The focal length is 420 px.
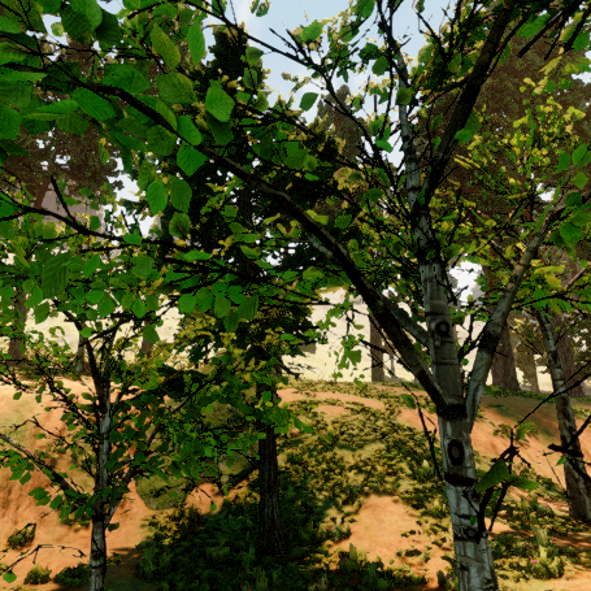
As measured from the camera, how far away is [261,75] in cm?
1295

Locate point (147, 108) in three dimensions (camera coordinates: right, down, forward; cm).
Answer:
(-64, -81, 168)

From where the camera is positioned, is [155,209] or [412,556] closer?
[155,209]

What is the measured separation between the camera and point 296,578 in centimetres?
850

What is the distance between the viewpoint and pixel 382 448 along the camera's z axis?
1411 centimetres

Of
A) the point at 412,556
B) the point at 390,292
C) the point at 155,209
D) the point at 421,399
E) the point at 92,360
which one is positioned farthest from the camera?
the point at 390,292

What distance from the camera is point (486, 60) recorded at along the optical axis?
2.48 m

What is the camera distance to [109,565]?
30.5 ft

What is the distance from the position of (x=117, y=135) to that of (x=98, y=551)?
154 inches

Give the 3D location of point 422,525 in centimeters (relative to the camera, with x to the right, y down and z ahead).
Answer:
(291, 532, 1068)

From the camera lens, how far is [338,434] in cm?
1468

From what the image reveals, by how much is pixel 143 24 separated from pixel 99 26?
311 centimetres

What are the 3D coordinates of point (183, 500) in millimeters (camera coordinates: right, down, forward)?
(-3320, 5872, 12408)

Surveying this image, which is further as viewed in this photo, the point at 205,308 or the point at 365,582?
the point at 365,582

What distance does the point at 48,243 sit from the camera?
8.46 feet

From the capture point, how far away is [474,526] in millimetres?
2525

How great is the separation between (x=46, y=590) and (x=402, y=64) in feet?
34.9

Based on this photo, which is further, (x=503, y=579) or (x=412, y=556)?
(x=412, y=556)

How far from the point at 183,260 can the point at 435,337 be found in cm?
163

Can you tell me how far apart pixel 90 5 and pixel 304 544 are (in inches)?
439

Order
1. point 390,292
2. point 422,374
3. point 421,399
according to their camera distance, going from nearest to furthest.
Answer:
point 422,374 < point 421,399 < point 390,292

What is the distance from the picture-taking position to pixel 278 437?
49.1 feet

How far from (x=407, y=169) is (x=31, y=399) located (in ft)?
48.5
